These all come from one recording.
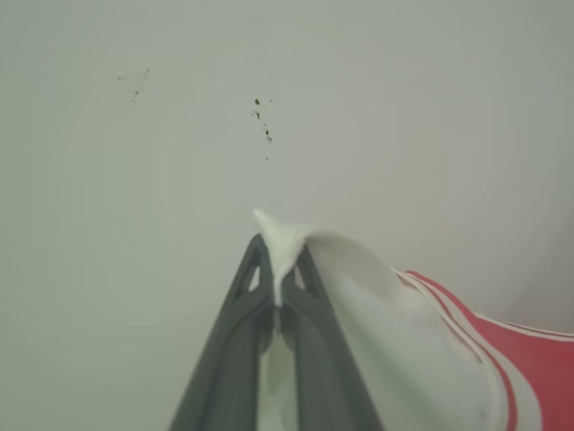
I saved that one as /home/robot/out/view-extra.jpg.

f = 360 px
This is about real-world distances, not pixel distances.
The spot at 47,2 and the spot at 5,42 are 2 inches apart.
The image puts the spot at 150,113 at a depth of 15 inches.
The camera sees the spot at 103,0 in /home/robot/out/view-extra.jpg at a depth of 14 inches.
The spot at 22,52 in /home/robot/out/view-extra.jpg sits 13 inches from the camera.
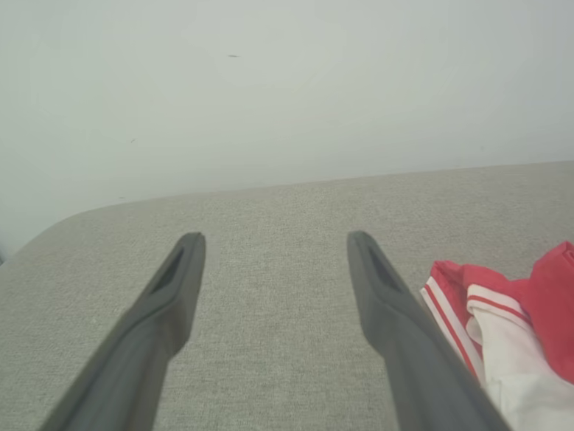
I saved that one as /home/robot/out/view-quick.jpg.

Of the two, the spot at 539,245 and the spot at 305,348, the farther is the spot at 539,245.
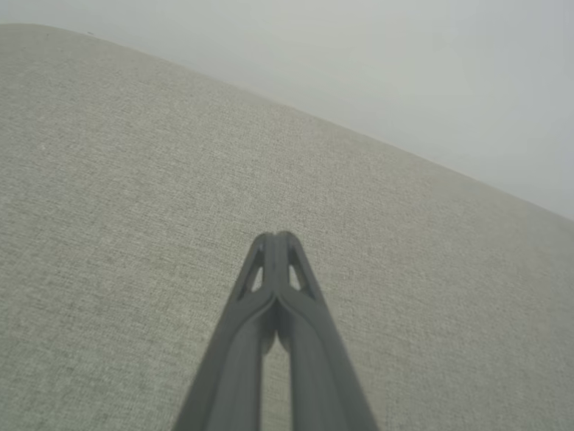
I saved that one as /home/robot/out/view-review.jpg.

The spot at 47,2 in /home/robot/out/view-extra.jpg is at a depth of 13 inches.
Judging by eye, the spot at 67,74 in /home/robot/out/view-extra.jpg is 14 inches from the camera.
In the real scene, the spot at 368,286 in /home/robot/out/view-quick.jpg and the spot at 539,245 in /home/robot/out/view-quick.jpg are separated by 12 inches, point to point.
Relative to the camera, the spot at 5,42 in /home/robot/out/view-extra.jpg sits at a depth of 13 inches.
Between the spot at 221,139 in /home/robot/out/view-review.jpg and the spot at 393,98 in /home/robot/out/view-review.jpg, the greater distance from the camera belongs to the spot at 393,98 in /home/robot/out/view-review.jpg.
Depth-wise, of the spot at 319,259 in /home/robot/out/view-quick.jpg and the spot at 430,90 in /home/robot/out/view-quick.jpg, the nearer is the spot at 319,259 in /home/robot/out/view-quick.jpg.
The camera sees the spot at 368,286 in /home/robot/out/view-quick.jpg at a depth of 3 inches.
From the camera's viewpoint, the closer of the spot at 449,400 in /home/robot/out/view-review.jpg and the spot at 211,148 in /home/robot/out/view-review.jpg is the spot at 449,400 in /home/robot/out/view-review.jpg.
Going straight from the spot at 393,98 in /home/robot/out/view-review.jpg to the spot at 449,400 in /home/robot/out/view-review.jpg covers 20 inches.
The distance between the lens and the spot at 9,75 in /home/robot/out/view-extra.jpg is 13 inches.
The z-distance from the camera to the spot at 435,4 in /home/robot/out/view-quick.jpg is 21 inches.
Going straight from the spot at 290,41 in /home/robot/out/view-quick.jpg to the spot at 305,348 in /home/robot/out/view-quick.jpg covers 20 inches.
